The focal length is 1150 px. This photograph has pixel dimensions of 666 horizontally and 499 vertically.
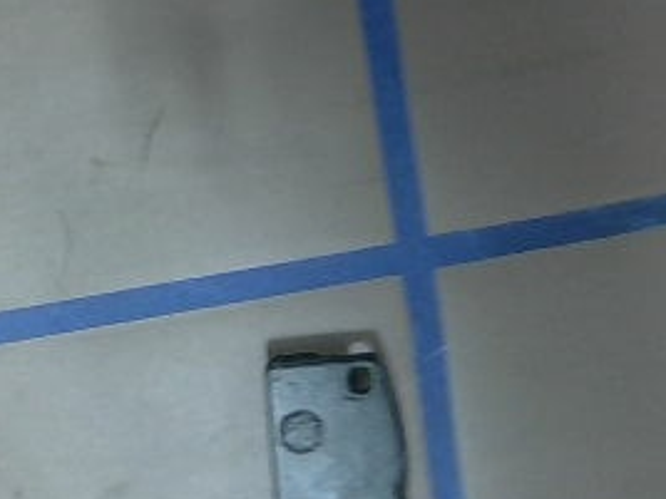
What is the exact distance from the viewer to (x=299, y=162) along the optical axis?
33.7 cm

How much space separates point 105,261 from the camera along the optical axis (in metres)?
0.340

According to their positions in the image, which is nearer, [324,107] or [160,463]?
[324,107]

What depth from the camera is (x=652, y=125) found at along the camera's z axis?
34.3cm

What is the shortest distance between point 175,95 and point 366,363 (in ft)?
0.322

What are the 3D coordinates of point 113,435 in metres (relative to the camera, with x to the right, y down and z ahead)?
(-0.068, 0.058, 0.355)

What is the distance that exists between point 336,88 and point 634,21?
8.8 cm

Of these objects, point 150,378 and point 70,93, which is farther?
point 150,378

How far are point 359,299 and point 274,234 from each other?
0.033m

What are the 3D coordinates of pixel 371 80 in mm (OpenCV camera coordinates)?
(11, -49, 333)

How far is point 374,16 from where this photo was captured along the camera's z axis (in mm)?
328

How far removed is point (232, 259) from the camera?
34.3 centimetres

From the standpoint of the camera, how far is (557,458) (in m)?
0.369

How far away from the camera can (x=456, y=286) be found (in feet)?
1.152

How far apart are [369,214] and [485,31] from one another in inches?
2.48

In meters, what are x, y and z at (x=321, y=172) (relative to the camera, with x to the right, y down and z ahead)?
(-0.003, -0.023, 0.339)

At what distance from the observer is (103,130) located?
33.0 centimetres

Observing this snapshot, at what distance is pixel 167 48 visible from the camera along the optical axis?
0.325 meters

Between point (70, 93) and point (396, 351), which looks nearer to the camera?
point (70, 93)

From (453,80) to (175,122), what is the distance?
81mm

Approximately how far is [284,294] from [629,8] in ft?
0.427
